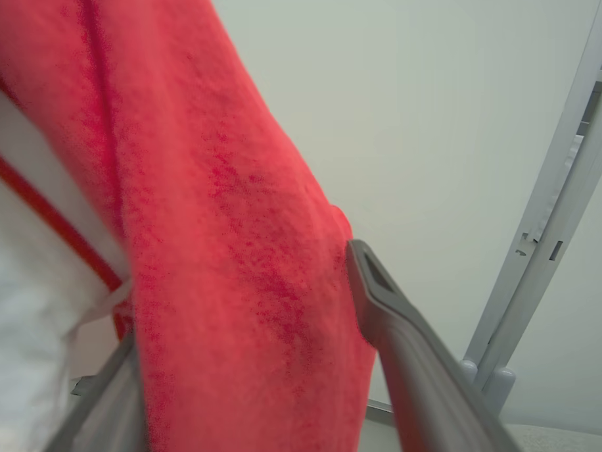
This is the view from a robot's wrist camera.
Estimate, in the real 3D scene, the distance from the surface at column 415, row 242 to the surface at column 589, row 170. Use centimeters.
About 28.1 centimeters.
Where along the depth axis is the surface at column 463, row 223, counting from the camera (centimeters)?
About 60.2 centimeters.
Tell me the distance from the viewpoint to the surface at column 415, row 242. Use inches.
About 24.5 inches.
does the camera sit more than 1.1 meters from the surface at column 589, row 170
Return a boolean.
False
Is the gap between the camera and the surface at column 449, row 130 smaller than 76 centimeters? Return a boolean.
True
